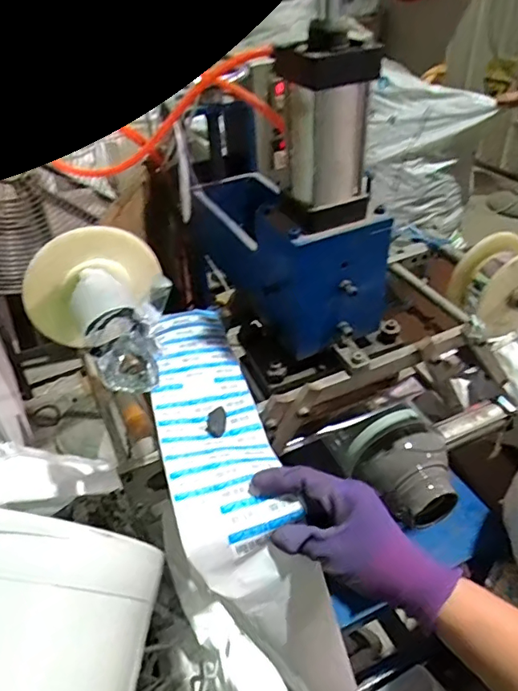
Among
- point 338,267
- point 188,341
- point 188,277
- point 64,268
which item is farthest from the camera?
point 188,277

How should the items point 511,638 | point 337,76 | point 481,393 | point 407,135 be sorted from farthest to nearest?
1. point 407,135
2. point 481,393
3. point 337,76
4. point 511,638

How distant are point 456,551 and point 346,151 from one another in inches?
30.51

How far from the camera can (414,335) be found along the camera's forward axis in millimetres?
922

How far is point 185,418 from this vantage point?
1.852 ft

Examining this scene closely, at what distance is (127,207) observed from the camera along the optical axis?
2.604 ft

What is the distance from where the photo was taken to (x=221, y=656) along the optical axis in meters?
0.746

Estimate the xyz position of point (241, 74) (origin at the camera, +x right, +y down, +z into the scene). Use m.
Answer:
(-0.025, -0.387, 0.738)

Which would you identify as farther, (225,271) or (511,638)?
(225,271)

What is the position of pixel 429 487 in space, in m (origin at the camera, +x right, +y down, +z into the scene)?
(0.243, 0.203, 0.736)

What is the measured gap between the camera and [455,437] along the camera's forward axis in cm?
108.9

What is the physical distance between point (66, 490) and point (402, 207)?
7.589 ft

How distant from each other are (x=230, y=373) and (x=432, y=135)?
6.995 feet

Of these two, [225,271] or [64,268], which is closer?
[64,268]

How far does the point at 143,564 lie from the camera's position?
244mm

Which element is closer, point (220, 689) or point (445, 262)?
point (220, 689)

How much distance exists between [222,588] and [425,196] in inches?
96.12

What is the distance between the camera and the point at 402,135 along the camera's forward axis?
2.405 m

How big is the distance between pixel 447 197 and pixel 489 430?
1.776 metres

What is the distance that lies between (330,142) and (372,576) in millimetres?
394

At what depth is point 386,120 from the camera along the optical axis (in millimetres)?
2428

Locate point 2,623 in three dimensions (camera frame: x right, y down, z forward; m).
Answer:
(-0.117, 0.126, 0.234)

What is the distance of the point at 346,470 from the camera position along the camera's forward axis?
31.89 inches
